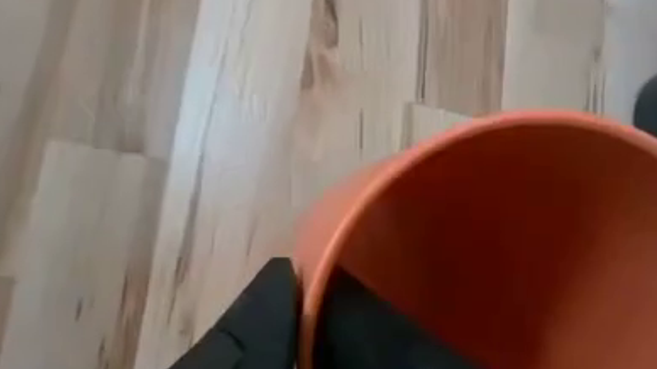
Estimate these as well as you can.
How much further from the lens than pixel (407, 342) is pixel (11, 203)?
[A] 2.8 inches
[B] 4.0 inches

B

depth of pixel (480, 342)
[A] 1.4 inches
[B] 2.8 inches
[C] 0.7 inches
[D] 5.6 inches

D

Does pixel (393, 31) appear closer to the camera than pixel (483, 237) in this picture?
[A] Yes
[B] No

B

So how far away from us is pixel (46, 16) in this picture?
[A] 1.4 inches
[B] 7.4 inches
[C] 4.2 inches
[D] 2.4 inches

B

How far apart, point to point, are pixel (331, 298) and pixel (407, 342)?
[A] 0.7 inches
[B] 3.1 inches
[C] 1.5 inches

A

